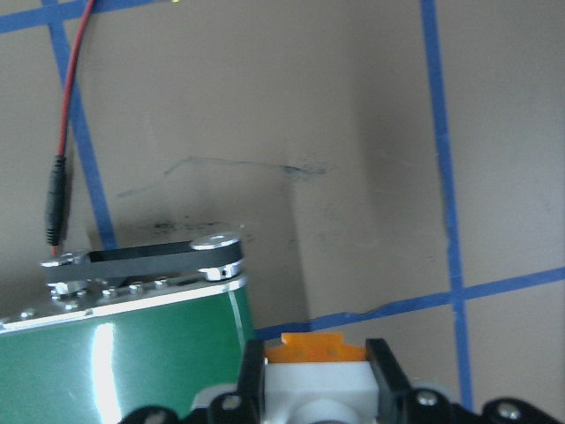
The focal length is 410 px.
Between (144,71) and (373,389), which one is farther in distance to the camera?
(144,71)

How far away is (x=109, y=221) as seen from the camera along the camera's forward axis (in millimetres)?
277

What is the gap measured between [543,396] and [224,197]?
294 mm

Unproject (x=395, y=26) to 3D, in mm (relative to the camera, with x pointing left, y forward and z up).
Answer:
(-72, 267, 121)

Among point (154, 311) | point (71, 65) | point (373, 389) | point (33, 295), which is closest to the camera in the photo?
point (373, 389)

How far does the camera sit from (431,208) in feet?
0.949

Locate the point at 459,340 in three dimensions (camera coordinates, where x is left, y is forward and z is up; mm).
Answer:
(-131, 308, -98)

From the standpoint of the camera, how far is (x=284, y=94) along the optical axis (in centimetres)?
27.0

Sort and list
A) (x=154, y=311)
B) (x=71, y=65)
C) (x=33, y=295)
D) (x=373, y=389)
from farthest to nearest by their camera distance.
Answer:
(x=33, y=295) > (x=71, y=65) > (x=154, y=311) > (x=373, y=389)

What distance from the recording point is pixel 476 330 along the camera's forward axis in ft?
1.010

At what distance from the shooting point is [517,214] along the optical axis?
294 millimetres

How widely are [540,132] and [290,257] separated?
196 mm

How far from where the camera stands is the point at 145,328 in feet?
0.722

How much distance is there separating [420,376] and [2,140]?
0.338 metres

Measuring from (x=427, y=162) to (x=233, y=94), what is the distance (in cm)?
14.0

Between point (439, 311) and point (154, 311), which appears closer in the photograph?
point (154, 311)

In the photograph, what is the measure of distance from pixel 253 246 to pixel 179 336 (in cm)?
8.5

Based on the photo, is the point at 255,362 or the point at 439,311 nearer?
the point at 255,362

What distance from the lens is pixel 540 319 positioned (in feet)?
1.017

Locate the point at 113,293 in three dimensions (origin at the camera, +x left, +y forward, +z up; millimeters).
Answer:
(94, 223, -45)

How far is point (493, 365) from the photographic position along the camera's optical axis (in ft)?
1.029

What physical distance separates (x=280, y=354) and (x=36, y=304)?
21.8cm

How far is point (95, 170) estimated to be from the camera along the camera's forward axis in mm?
270
